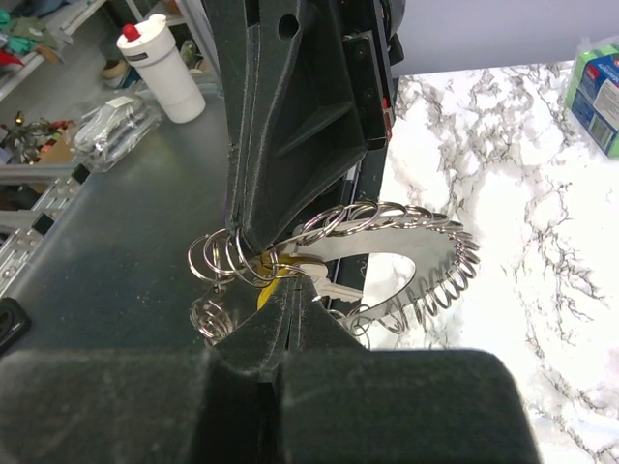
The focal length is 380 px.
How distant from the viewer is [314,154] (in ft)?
0.537

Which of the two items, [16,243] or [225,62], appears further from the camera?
[16,243]

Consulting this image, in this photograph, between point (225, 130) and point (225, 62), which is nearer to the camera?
point (225, 62)

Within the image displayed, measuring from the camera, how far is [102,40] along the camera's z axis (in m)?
2.505

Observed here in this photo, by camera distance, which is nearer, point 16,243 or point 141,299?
point 141,299

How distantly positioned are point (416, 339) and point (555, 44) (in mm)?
517

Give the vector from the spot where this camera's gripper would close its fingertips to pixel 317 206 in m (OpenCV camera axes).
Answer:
(0.014, -0.056, 0.357)

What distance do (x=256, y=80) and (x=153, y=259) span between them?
1.487 ft

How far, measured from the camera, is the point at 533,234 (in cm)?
41.1

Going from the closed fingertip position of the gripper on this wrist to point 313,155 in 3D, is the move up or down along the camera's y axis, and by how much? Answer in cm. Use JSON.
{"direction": "up", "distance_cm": 5.3}

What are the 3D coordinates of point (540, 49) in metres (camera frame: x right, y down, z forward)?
(0.355, -0.287, 0.584)

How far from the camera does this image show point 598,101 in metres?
0.439

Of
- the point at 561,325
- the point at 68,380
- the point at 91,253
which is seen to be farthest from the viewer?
the point at 91,253

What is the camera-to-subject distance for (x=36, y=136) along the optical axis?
1.810 meters

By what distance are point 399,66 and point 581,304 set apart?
482mm

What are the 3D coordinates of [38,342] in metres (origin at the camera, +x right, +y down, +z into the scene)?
(-0.362, 0.144, 0.496)

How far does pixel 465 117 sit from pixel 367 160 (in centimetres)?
15.6

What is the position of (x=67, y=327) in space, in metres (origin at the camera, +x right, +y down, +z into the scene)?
(-0.326, 0.124, 0.499)

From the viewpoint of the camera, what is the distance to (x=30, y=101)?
200.6 centimetres

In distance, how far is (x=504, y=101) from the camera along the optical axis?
1.781ft

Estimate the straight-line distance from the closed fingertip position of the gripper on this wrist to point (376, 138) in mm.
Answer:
78

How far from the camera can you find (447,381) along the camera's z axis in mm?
32

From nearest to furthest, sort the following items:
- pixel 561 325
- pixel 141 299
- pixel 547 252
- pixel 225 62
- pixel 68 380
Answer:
pixel 68 380 → pixel 225 62 → pixel 561 325 → pixel 547 252 → pixel 141 299

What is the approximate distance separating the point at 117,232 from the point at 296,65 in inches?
20.96

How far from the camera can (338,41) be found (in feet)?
0.488

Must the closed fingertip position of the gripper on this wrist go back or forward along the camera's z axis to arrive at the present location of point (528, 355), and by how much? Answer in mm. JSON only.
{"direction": "forward", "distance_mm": 194}

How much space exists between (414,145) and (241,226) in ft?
1.497
